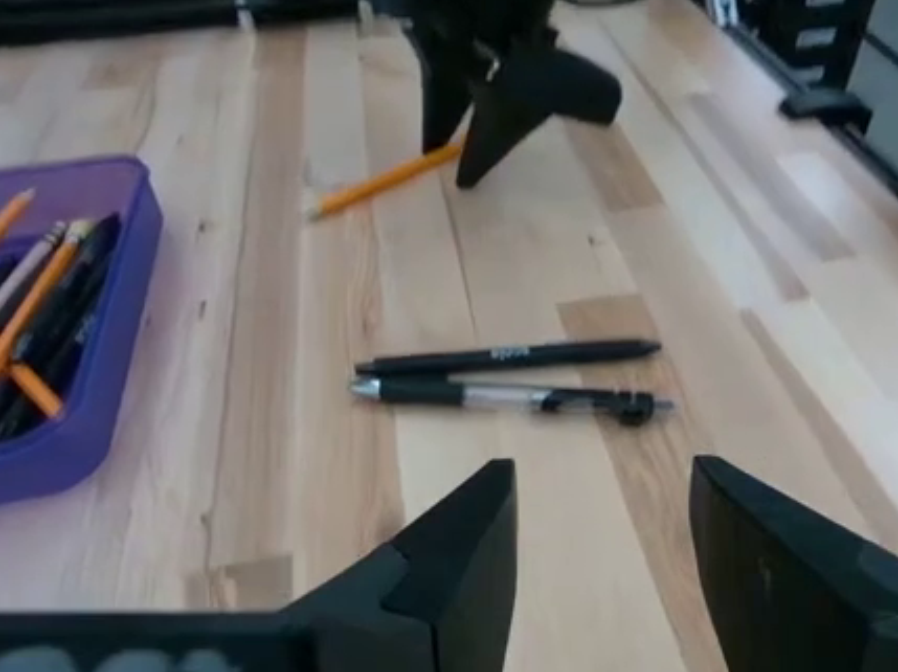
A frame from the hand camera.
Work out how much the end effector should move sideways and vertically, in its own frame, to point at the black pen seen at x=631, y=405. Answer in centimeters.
2.5 right / 6.0 down
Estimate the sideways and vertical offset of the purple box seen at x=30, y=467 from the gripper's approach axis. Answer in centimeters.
21.0 left / 6.8 down
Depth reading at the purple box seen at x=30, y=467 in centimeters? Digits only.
25.8
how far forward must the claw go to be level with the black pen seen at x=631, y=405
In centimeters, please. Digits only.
17.9
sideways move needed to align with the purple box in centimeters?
21.0 left
